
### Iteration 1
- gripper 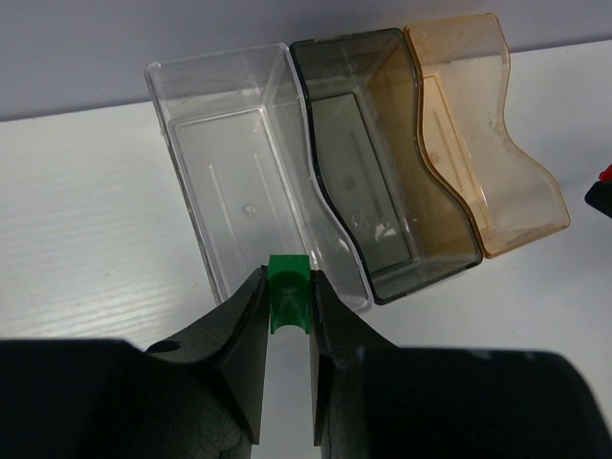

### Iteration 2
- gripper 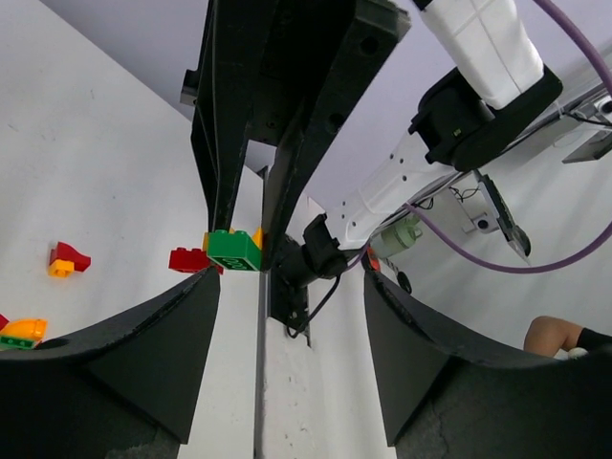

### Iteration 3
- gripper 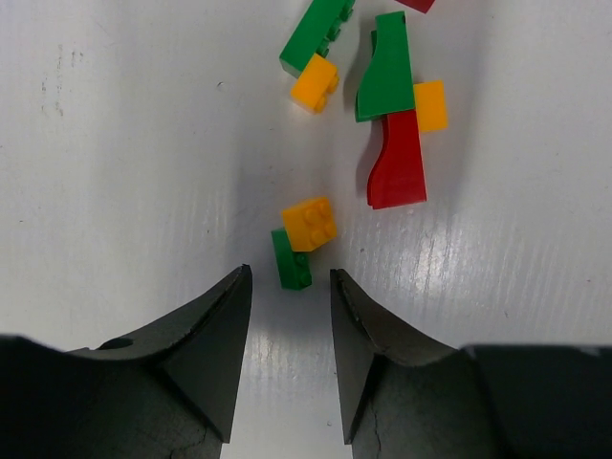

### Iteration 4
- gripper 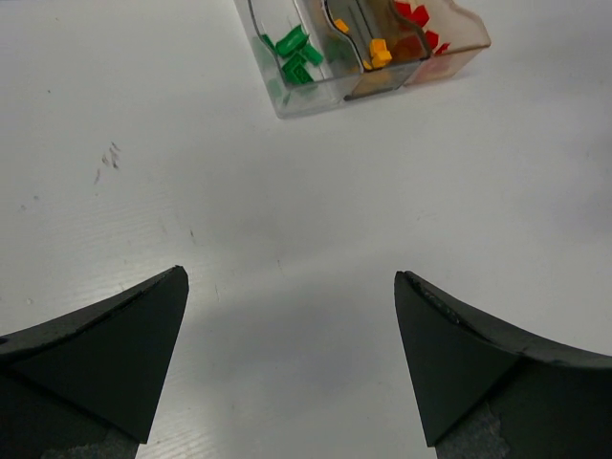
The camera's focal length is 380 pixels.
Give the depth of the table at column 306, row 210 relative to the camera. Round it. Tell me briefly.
About 0.38 m from the camera.
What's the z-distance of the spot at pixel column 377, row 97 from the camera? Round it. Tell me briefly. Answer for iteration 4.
Maybe 0.43 m.
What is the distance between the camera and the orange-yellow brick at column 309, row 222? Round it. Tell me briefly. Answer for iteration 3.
Somewhere near 0.14 m.
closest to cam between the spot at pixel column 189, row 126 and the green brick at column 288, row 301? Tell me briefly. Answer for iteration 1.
The green brick at column 288, row 301, it seems.
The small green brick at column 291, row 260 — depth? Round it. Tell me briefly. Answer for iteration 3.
Around 0.14 m.
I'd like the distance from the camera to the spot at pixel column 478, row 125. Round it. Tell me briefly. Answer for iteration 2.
Its depth is about 0.39 m.
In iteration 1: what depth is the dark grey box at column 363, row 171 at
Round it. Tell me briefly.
0.29 m or so.
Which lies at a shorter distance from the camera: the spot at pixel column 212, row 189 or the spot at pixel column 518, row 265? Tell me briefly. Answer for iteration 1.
The spot at pixel column 212, row 189.
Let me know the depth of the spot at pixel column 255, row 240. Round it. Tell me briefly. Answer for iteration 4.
Approximately 0.37 m.
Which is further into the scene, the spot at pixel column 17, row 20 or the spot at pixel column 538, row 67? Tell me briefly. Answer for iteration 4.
It's the spot at pixel column 538, row 67.
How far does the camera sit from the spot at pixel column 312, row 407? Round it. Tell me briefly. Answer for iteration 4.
The spot at pixel column 312, row 407 sits about 0.35 m away.
